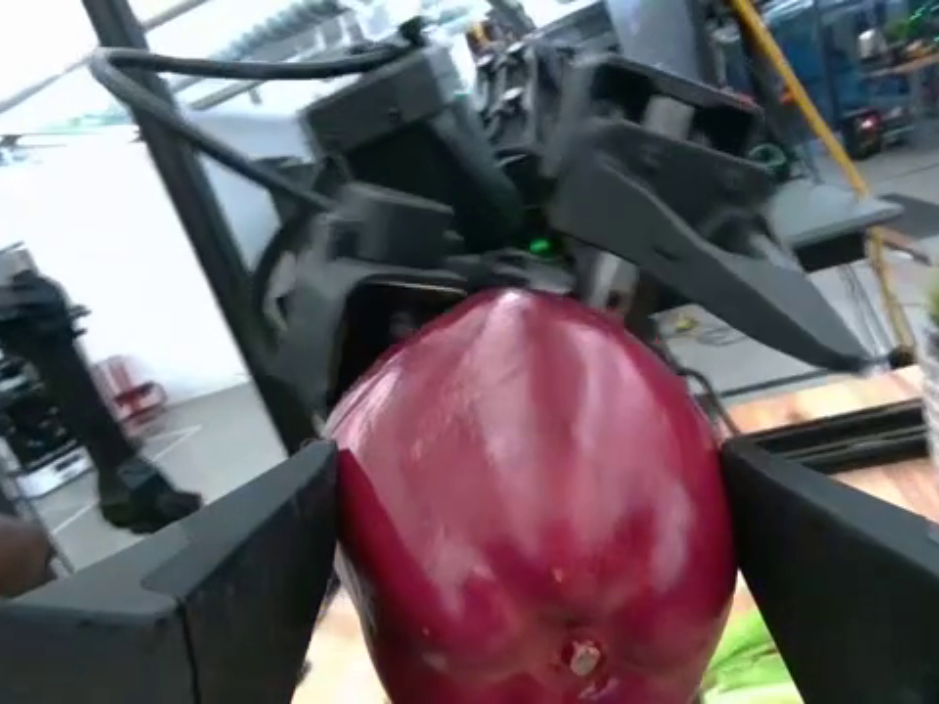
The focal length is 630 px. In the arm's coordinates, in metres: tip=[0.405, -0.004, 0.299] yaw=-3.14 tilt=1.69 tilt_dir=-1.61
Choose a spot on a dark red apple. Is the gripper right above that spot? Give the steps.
Dark red apple: at (531, 497)
Where the gripper would land: (538, 463)
Error right in the picture ≈ -0.001 m
Error up in the picture ≈ -0.023 m
Picture right, in the arm's axes = (cos(yaw), sin(yaw)) = (cos(-3.14), sin(-3.14)) = (-1.000, -0.002)
Picture up, in the arm's axes = (-sin(yaw), cos(yaw)) = (0.002, -1.000)
Move = error right × picture right + error up × picture up = -0.001 × (-1.000, -0.002) + (-0.023) × (0.002, -1.000) = (0.001, 0.023) m
New position = tip + move = (0.405, -0.004) + (0.001, 0.023) = (0.406, 0.019) m
Distance to move = √(0.001² + 0.023²) = 0.023 m
Lined up (within 0.02 m)? 0.023 ≥ 0.02, so no
